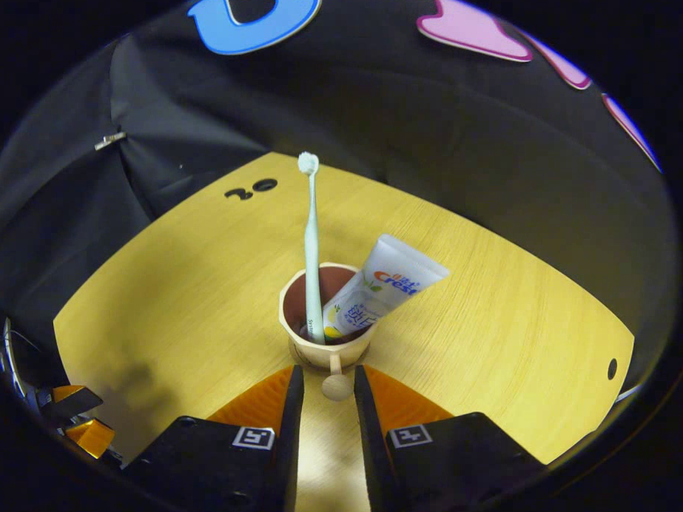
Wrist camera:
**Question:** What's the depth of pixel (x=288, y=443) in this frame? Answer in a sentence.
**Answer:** The distance from the camera to pixel (x=288, y=443) is 6cm.

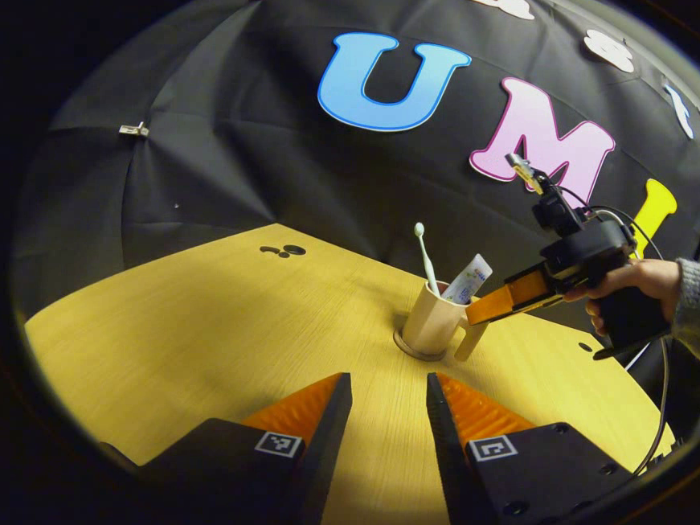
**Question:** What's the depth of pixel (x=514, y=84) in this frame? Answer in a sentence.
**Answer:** The distance from the camera to pixel (x=514, y=84) is 35cm.

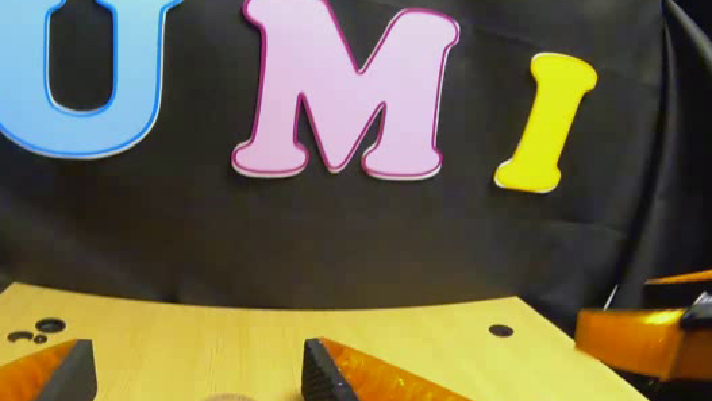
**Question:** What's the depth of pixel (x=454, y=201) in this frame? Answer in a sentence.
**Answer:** The distance from the camera to pixel (x=454, y=201) is 80cm.

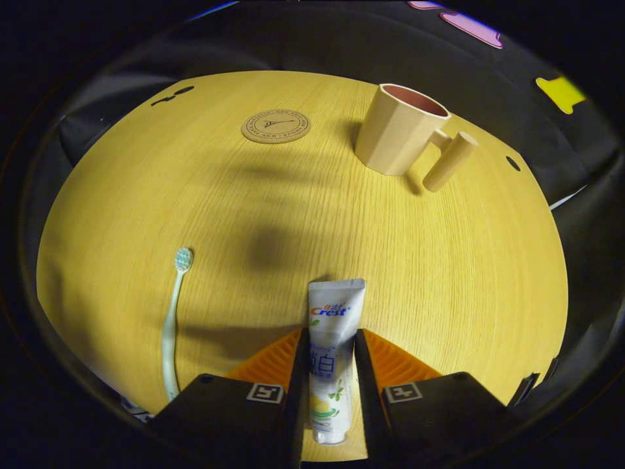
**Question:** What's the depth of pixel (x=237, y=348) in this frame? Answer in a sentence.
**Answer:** The distance from the camera to pixel (x=237, y=348) is 13cm.

